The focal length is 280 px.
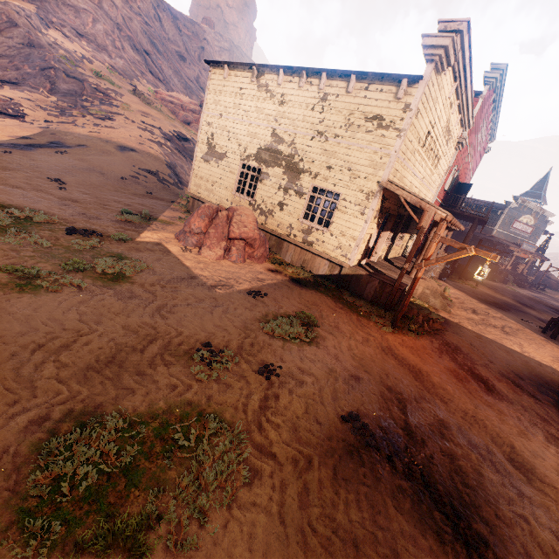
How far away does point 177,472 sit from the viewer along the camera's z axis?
3064 mm

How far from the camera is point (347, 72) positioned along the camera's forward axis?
31.3 feet

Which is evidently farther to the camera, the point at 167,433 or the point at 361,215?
the point at 361,215

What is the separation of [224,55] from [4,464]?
84633mm

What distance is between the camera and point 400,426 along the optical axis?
4805 mm

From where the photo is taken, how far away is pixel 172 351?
4.81 metres

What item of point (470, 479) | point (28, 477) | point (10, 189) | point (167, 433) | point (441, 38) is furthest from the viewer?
point (10, 189)

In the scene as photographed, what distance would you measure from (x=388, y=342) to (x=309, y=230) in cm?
549

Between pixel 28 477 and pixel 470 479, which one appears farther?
pixel 470 479

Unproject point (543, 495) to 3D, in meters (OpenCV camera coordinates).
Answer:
(4.10, 3.35, 4.34)

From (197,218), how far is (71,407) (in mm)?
7679

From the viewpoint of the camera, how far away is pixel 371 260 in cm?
1280

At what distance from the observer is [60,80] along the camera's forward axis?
2473cm

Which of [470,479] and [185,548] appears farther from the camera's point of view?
[470,479]

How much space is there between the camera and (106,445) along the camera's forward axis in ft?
10.0

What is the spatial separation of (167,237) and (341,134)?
7.43 m

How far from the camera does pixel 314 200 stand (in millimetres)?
11227

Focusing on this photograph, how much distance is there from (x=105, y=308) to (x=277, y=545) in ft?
15.4

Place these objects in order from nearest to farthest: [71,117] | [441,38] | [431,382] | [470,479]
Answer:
1. [470,479]
2. [431,382]
3. [441,38]
4. [71,117]

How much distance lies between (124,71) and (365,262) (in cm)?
4013

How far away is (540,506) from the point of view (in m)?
4.13

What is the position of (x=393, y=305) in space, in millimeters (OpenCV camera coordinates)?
(4158, 940, 10195)

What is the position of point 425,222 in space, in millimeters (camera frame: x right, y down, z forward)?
(4584, -1793, 8758)
